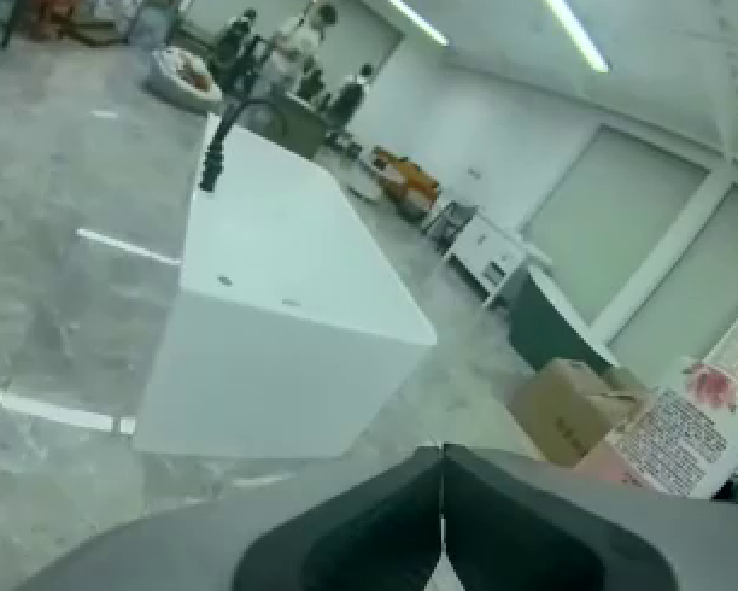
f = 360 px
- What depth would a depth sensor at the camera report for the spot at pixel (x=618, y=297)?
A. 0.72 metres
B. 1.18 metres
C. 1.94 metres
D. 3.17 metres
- D. 3.17 metres
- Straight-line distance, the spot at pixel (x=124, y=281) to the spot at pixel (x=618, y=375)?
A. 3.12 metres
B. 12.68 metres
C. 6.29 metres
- A. 3.12 metres
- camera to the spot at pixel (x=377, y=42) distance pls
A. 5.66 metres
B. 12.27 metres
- A. 5.66 metres
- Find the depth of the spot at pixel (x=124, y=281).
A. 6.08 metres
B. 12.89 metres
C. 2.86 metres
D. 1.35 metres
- D. 1.35 metres
